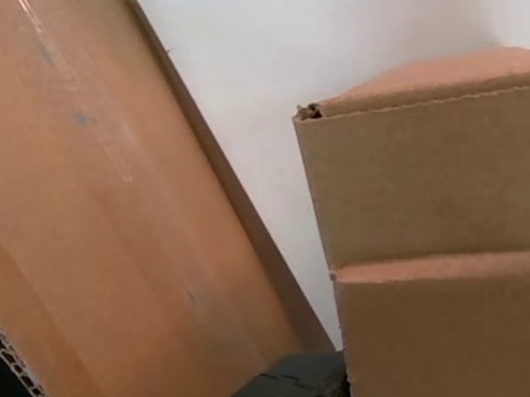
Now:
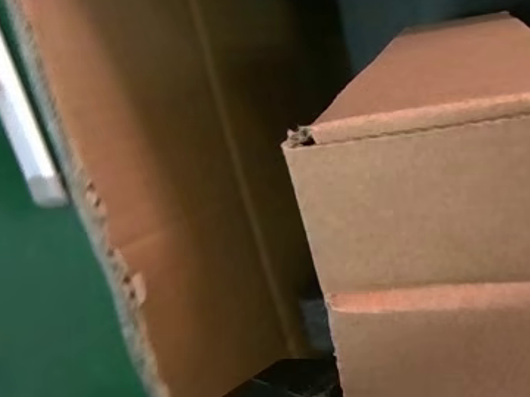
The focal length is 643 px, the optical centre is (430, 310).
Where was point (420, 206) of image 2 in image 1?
moved
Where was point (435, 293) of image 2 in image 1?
moved
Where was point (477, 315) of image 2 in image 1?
moved
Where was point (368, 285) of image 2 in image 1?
moved
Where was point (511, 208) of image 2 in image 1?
moved
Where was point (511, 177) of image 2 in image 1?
moved
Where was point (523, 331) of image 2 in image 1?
moved
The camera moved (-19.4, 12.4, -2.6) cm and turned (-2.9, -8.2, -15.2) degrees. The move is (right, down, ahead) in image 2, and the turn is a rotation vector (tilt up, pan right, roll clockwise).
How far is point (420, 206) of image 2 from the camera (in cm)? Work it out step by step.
In image 1: it moved, so can't triangulate
Depth by eye ≈ 11.1 cm
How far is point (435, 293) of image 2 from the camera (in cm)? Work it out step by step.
In image 1: it moved, so can't triangulate
Depth by eye ≈ 11.8 cm
